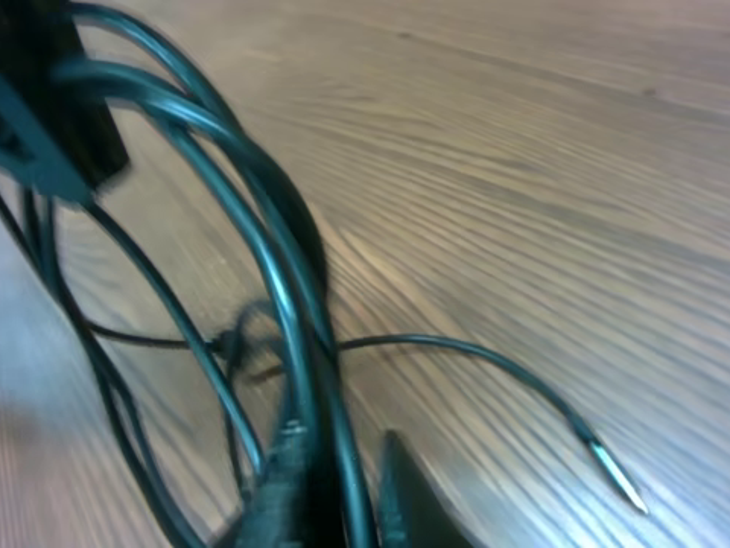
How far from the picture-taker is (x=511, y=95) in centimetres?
39.9

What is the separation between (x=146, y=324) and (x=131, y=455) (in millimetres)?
106

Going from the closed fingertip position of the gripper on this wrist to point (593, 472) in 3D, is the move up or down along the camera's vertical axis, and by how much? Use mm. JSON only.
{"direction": "down", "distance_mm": 54}

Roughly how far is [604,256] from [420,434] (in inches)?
5.72

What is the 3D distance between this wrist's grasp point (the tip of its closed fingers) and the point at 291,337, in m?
0.026

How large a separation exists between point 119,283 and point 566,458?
14.60 inches

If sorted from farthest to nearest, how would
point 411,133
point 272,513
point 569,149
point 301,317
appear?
1. point 411,133
2. point 569,149
3. point 301,317
4. point 272,513

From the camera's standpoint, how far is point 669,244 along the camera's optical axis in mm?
274

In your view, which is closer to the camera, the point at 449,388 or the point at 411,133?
the point at 449,388

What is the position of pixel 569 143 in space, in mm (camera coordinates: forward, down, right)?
(346, -91, 143)

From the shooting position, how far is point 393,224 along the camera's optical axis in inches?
13.98

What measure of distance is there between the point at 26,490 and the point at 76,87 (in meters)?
0.321

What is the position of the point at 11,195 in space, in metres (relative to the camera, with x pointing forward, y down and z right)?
(0.599, -0.097, -0.437)

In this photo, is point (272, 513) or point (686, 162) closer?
point (272, 513)

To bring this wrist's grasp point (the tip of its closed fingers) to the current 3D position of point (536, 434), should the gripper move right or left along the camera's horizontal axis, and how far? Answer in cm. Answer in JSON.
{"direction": "right", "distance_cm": 8.4}

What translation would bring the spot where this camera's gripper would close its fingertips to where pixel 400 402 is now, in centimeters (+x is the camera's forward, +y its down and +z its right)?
(17.6, 3.6, 2.1)

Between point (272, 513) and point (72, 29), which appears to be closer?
point (272, 513)

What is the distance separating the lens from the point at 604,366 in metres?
0.246

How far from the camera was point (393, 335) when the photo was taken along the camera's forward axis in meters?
0.296

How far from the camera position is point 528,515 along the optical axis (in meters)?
0.218

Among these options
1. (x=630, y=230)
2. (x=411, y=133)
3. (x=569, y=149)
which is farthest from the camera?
(x=411, y=133)

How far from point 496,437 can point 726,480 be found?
0.305ft

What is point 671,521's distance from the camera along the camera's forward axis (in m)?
0.200

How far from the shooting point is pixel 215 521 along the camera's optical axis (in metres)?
0.265

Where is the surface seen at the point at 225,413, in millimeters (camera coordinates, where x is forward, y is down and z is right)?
(305, 86, -86)

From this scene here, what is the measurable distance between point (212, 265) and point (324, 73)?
257 mm

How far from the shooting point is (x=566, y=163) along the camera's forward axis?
0.335 meters
